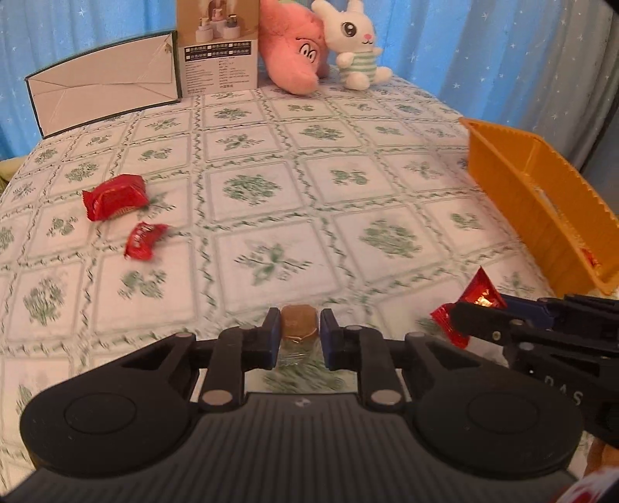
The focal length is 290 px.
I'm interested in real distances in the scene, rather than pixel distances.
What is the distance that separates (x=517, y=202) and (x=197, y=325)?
325 millimetres

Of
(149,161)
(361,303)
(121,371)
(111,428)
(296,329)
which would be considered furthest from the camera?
(149,161)

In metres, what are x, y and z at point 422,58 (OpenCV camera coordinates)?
(0.355, -0.548, 0.671)

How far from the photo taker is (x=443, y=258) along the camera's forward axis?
0.231 m

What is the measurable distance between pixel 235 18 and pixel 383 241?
41.1 centimetres

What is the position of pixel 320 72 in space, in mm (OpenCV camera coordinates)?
(35, -337, 497)

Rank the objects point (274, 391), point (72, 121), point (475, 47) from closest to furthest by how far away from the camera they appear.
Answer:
point (274, 391) → point (72, 121) → point (475, 47)

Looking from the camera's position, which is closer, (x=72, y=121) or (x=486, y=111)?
(x=72, y=121)

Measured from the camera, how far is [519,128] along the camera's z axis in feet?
2.724

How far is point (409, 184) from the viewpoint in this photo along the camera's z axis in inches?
11.69

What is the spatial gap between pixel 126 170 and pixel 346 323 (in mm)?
277

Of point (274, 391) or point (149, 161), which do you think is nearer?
point (274, 391)

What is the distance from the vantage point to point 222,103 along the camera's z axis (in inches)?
15.79

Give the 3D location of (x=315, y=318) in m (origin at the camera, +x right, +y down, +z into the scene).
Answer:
(0.006, 0.036, 0.138)

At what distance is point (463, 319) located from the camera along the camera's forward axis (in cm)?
15.0

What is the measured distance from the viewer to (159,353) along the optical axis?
80 mm

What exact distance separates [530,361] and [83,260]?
31.1cm

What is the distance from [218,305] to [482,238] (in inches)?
9.94

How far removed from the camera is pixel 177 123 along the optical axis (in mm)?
350

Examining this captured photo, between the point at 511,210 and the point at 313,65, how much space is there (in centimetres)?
39.5

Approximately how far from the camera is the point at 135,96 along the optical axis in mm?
365

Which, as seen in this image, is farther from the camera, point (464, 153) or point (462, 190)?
point (464, 153)

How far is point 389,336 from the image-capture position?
18.3 cm
